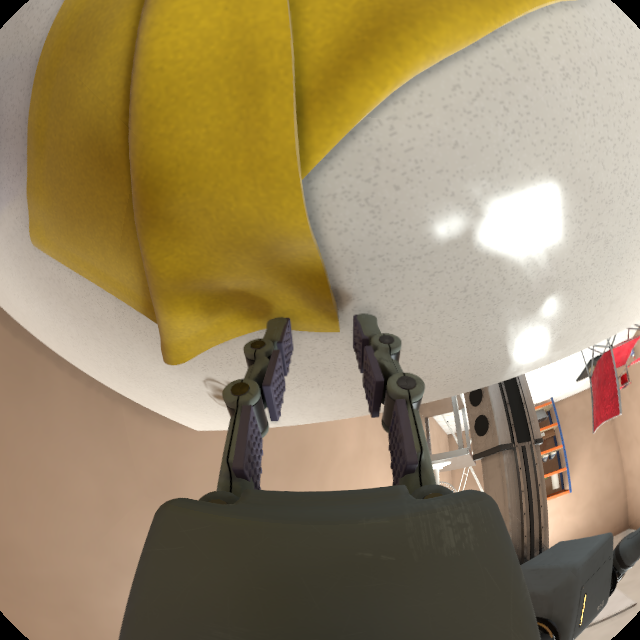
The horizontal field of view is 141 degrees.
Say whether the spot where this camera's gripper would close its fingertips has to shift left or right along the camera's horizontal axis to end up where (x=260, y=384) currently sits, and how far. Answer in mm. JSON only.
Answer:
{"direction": "left", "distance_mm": 27}

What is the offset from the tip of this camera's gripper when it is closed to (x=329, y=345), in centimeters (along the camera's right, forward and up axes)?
(0.6, 5.6, -0.4)

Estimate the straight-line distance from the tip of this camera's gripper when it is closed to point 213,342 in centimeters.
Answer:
7.7

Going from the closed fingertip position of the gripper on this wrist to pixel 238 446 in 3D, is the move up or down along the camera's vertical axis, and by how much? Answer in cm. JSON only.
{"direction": "down", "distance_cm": 2.3}

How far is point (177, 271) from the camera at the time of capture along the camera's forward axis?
0.12 meters

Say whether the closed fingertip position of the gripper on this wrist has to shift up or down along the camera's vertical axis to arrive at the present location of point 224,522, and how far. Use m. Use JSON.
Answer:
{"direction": "down", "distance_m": 0.023}

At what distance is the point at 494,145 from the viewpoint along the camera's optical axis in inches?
2.94

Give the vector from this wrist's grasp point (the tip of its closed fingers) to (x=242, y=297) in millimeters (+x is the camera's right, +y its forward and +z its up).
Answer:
(-47, 10, 29)

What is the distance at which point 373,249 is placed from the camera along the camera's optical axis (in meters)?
0.13

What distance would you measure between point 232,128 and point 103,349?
315 millimetres

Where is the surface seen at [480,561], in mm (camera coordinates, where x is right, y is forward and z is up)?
(28, 25, -42)

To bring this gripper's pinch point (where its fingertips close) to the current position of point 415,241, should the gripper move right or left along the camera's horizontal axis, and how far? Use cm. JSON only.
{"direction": "right", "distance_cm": 4.6}

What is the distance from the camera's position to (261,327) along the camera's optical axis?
0.17 metres

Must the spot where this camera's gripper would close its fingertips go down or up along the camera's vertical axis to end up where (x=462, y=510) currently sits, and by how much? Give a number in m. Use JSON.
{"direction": "down", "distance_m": 0.022}

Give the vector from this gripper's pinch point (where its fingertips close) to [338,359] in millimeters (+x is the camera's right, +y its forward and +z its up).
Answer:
(14, 71, -17)

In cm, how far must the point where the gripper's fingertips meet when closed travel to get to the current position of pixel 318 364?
8.3

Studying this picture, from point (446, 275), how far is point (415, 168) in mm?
66

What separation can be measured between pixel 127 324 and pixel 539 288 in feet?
1.09

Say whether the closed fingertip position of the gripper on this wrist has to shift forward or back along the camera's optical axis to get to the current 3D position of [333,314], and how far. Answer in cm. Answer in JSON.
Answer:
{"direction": "forward", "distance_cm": 2.0}

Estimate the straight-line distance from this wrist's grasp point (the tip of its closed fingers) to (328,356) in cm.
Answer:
7.0
